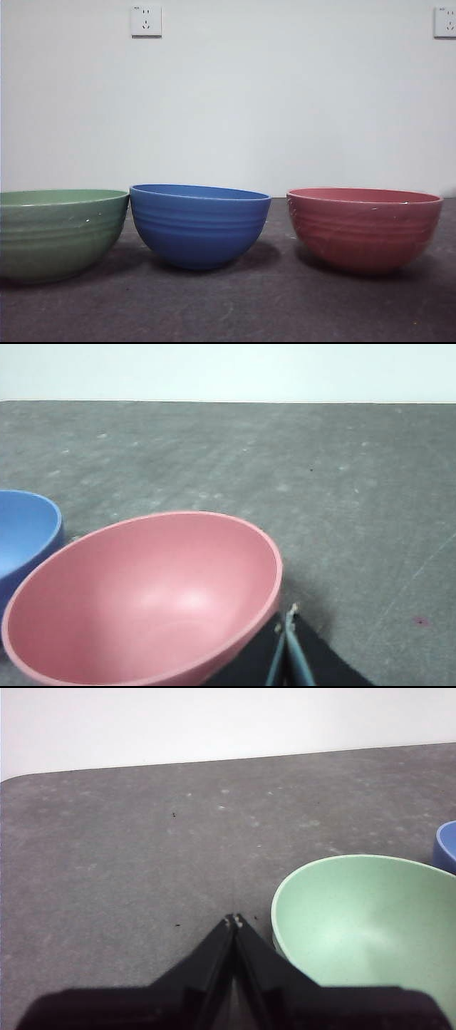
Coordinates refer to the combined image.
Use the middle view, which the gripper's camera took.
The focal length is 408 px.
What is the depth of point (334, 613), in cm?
30.2
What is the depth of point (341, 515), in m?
0.417
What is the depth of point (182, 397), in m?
0.824
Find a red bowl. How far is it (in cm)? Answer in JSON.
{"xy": [146, 600], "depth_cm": 29.5}
